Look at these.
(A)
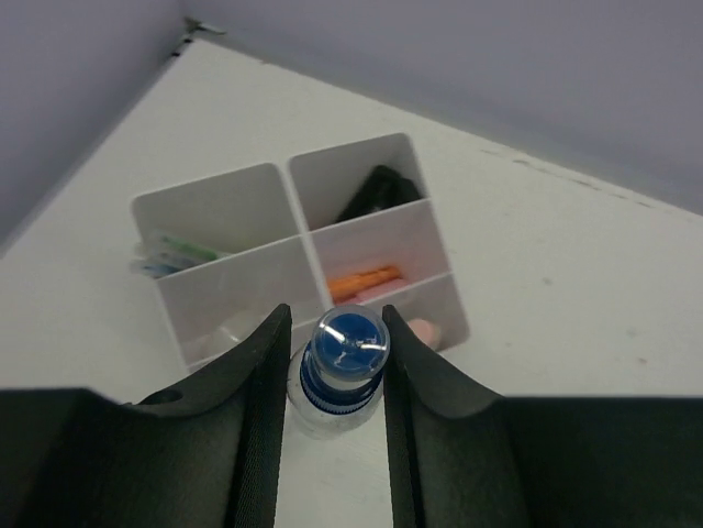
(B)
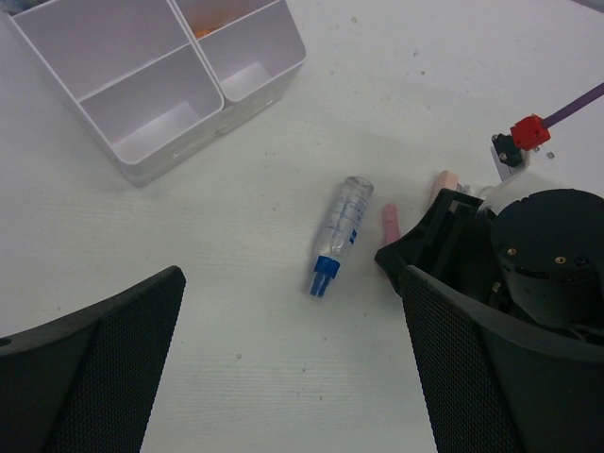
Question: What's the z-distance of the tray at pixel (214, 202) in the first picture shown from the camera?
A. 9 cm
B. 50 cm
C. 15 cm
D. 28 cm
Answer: D

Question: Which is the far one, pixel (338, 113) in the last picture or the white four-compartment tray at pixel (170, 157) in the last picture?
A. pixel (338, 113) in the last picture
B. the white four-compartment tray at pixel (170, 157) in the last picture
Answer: A

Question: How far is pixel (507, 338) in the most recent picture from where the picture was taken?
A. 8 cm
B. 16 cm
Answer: A

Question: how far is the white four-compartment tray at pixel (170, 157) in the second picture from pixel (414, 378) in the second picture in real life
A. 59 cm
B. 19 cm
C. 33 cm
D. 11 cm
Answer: C

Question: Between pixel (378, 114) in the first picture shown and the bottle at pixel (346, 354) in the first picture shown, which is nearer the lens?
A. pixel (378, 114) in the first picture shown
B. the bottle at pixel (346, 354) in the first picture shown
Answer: B

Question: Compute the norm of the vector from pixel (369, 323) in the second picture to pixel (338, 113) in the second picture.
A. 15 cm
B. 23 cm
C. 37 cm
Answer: B

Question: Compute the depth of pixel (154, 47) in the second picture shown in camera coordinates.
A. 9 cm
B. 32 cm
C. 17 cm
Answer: B

